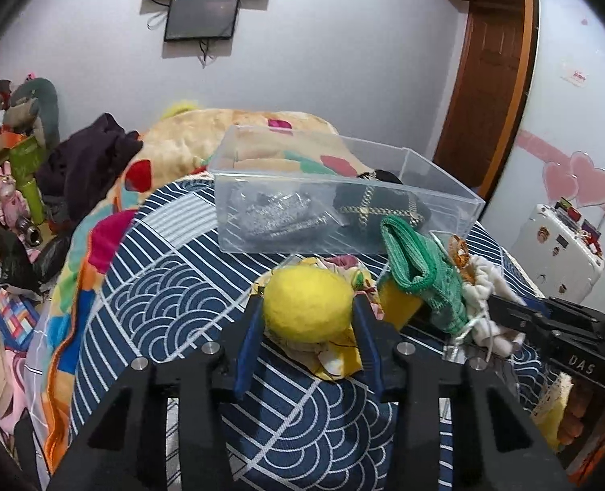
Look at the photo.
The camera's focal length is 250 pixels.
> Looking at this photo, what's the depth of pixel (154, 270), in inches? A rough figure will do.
7 inches
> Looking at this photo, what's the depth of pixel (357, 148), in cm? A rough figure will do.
32 centimeters
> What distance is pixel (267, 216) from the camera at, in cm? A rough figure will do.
18 centimeters
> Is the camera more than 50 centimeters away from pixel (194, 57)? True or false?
true
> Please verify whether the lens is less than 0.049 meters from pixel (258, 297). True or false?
false
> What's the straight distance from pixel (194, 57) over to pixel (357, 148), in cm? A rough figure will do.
136 centimeters
